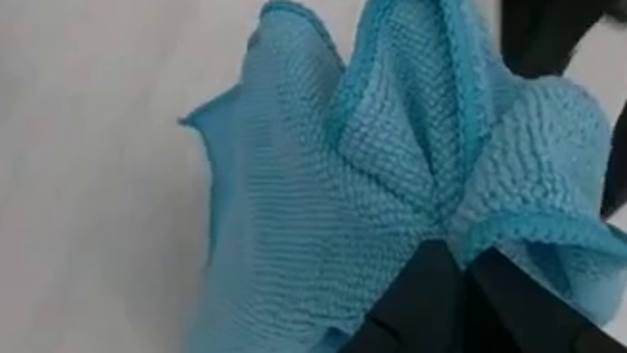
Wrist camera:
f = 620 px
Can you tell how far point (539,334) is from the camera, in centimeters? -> 6.8 cm
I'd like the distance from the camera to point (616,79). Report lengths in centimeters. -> 39.1 cm
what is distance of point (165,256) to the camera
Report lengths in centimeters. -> 33.4 cm
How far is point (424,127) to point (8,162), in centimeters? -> 26.0 cm
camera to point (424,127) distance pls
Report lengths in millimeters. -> 125 mm
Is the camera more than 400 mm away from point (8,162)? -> no
